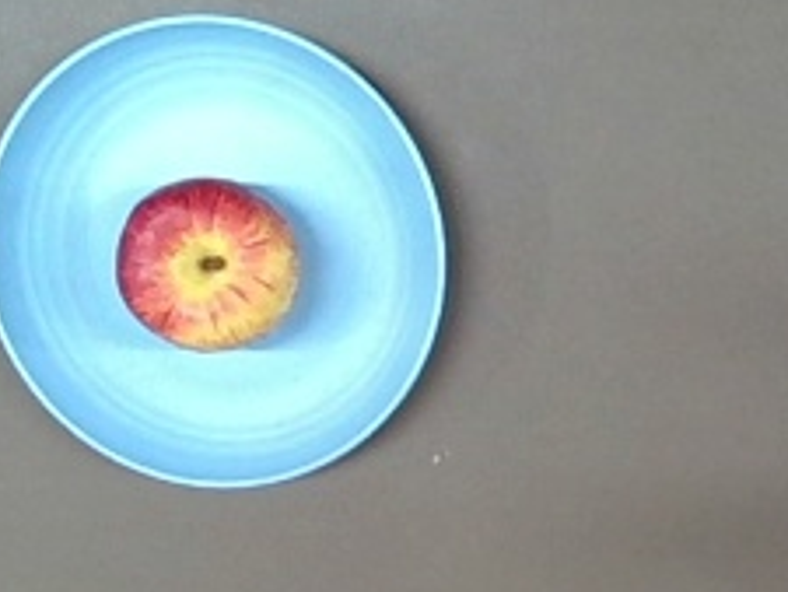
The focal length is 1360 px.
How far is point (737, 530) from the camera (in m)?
0.622
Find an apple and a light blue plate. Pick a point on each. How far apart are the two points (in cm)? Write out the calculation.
Apple: pixel (211, 253), depth ≈ 53.1 cm
Light blue plate: pixel (162, 99), depth ≈ 57.6 cm
Difference in the image plane ≈ 8.0 cm
Depth difference = 57.6 - 53.1 = 4.5 cm
Distance = √(difference in the image plane² + depth difference²) = √(8.0² + 4.5²) = 9.2 cm
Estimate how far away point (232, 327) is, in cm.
53.8
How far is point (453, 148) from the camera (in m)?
0.582
